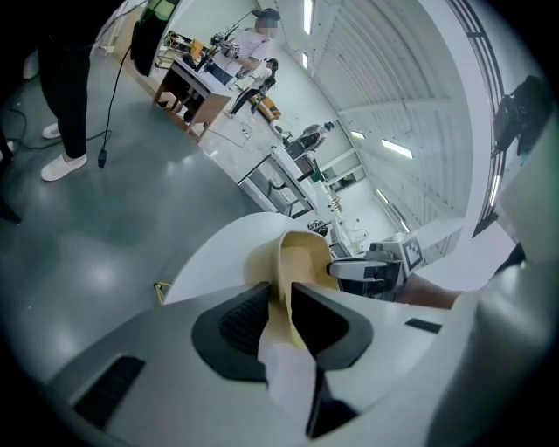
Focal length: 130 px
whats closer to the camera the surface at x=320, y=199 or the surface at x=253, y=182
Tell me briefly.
The surface at x=253, y=182, it seems.
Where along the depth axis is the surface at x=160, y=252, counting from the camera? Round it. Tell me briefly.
Estimated at 0.5 metres.
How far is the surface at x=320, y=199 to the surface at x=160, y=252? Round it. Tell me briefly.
Roughly 4.0 metres in a straight line.
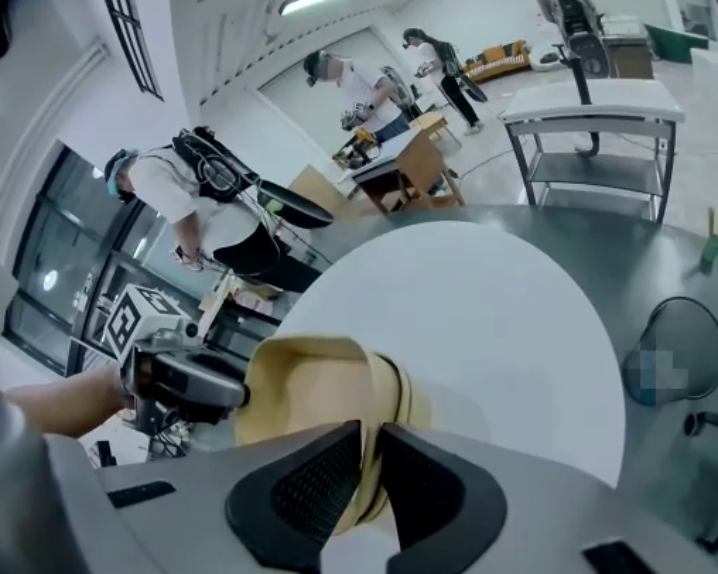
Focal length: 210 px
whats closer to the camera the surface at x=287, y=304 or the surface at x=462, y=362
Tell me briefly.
The surface at x=462, y=362, it seems.
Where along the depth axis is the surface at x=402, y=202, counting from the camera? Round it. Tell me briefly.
Estimated at 2.2 metres.
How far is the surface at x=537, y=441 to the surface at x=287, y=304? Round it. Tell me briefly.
Roughly 2.5 metres in a straight line.
